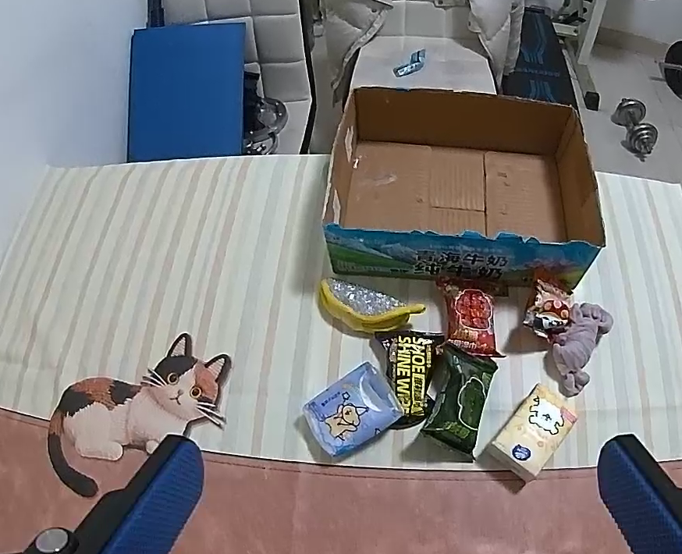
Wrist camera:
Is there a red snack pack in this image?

yes

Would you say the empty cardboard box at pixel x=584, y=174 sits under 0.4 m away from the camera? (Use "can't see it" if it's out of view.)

no

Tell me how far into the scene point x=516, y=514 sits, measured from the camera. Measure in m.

The distance between the lens and point x=516, y=514 is 0.46 m.

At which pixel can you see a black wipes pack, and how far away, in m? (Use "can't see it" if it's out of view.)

x=413, y=377, 0.53 m

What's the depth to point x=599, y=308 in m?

Looking through the camera, point x=599, y=308 is about 0.53 m away.

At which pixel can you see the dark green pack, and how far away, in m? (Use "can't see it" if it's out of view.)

x=459, y=402, 0.49 m

